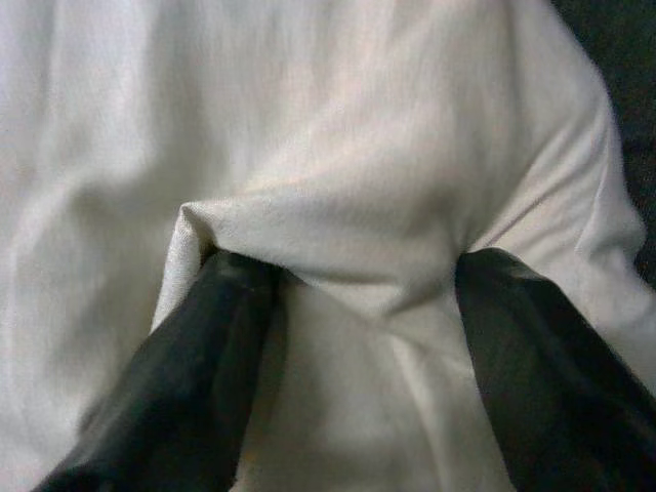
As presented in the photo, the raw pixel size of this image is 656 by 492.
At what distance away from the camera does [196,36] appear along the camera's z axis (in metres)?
0.090

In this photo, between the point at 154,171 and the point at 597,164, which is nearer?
the point at 154,171

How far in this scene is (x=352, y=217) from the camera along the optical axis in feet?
0.267

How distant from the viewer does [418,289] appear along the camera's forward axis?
0.091m

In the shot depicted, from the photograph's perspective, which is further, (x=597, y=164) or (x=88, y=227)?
(x=597, y=164)

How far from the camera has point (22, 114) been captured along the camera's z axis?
8.5 cm

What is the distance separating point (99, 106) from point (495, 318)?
91 millimetres

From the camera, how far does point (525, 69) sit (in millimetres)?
99

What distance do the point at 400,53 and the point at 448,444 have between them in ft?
0.280

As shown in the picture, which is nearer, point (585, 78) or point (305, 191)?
point (305, 191)

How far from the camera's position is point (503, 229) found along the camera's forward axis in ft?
0.334

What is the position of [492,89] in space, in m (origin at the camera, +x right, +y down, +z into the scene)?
(0.037, -0.035, 0.095)

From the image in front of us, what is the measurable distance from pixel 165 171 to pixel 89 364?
1.52 inches

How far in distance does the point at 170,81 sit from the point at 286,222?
0.133 feet

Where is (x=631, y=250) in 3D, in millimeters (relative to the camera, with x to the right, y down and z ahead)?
(77, 2, 106)

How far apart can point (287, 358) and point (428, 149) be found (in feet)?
0.178

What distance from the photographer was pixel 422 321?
0.095m

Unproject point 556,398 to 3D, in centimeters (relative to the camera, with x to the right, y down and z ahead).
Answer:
(3.3, 2.3, 6.1)

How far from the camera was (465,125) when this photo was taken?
0.303 ft

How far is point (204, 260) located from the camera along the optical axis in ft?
0.267

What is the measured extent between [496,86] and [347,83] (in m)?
0.035
